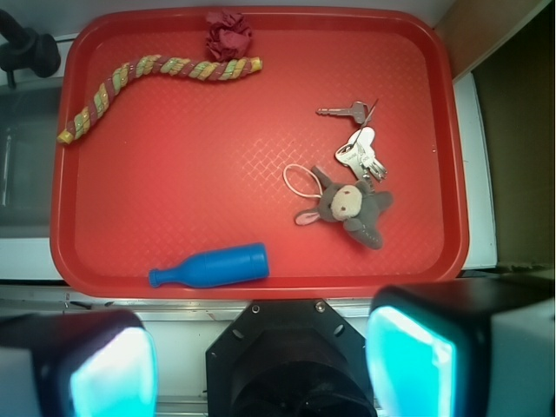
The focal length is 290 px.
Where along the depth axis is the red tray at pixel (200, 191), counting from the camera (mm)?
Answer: Estimated at 281 mm.
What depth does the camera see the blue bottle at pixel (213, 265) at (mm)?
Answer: 251 mm, roughly.
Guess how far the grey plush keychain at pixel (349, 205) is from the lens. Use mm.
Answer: 258 mm or so.
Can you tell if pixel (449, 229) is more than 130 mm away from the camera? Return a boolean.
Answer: true
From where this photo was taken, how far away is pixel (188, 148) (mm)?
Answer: That's 284 mm.
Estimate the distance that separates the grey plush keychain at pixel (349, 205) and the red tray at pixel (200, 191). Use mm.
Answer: Somewhere around 142 mm.
